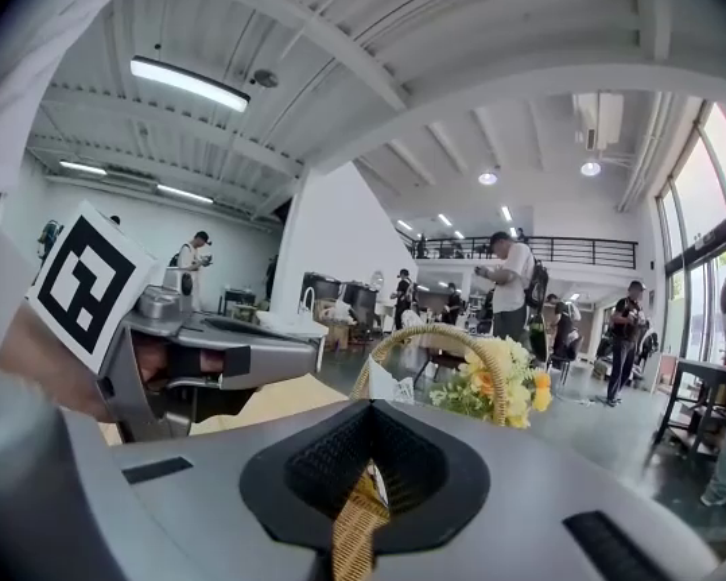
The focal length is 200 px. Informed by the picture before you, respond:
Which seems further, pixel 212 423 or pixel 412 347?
pixel 412 347

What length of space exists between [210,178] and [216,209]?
90.2 cm

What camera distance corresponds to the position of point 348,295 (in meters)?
3.31

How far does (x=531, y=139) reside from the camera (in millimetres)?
3473

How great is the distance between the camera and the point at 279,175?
9.847 feet

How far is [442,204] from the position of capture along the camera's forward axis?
6.27m

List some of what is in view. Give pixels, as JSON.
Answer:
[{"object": "hoop handle", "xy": [468, 344]}]

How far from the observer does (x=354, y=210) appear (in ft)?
11.57

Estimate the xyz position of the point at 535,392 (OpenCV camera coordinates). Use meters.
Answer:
(0.277, 0.164, 0.242)

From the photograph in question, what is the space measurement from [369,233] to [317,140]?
2.01m

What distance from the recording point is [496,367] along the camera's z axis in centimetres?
14.4

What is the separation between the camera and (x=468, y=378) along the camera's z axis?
0.903 ft

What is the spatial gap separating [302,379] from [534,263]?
1.79 metres

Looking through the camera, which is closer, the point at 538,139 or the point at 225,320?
the point at 225,320

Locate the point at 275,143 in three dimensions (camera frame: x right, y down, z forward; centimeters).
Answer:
(-112.9, -186.9, 220.6)

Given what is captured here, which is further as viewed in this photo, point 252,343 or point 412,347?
point 412,347

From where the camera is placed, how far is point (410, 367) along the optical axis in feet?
5.92

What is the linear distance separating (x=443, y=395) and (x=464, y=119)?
19.800 feet
